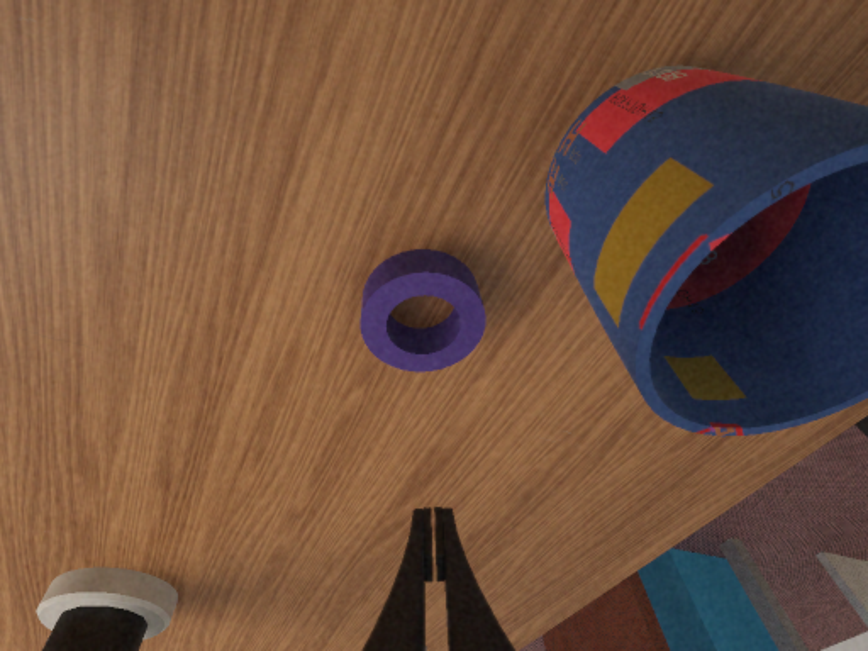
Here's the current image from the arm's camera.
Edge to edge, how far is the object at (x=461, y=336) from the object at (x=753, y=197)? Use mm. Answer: 38
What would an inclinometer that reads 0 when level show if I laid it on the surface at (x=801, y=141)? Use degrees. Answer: 90
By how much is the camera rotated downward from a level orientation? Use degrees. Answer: 52
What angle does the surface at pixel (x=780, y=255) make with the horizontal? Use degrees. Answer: 88
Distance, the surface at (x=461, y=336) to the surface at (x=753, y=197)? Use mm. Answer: 126
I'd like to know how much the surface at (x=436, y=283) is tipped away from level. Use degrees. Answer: 1
